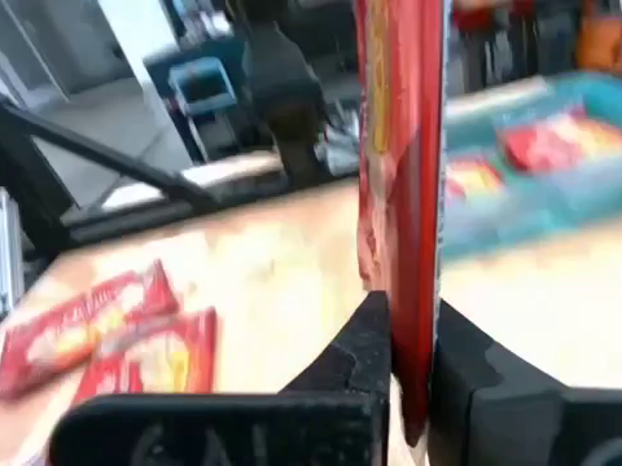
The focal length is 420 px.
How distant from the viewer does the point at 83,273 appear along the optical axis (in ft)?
1.775

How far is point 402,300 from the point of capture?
0.265 ft

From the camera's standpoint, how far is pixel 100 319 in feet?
1.386

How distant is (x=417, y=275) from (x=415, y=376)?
0.072 ft

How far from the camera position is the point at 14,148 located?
548 millimetres

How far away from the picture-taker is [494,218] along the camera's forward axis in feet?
1.078

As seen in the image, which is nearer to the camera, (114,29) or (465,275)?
(465,275)

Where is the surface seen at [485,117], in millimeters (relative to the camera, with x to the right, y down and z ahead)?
(202, -134, 466)

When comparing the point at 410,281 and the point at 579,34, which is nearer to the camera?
the point at 410,281

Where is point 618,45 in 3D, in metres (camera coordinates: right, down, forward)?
(1.764, -1.077, 2.218)

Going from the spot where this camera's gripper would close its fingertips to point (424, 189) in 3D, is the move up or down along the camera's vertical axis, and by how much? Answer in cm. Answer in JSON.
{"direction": "up", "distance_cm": 2.7}

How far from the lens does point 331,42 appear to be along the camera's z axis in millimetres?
2994

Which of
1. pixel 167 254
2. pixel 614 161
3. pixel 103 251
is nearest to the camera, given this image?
pixel 614 161

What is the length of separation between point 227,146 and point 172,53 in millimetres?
601

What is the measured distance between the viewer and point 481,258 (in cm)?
34.5

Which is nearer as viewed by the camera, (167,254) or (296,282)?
(296,282)

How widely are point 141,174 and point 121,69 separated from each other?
4903 millimetres

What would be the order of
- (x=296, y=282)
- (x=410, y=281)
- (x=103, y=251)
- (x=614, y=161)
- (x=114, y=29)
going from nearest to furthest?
(x=410, y=281) → (x=614, y=161) → (x=296, y=282) → (x=103, y=251) → (x=114, y=29)

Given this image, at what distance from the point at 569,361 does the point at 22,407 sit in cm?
42.5

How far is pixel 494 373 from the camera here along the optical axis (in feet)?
0.198

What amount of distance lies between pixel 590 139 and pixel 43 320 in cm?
58.3

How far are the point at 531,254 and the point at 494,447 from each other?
1.064 ft

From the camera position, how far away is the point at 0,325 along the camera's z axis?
495 millimetres

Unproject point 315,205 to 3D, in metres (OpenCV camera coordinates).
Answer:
(0.007, -0.034, 0.510)

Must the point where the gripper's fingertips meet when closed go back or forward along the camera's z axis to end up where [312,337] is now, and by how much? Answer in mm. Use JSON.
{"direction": "forward", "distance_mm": 224}

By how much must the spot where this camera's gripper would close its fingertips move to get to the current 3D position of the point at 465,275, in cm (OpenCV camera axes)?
(10.7, 1.6, 22.7)

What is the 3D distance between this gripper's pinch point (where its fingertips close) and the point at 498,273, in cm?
25.3
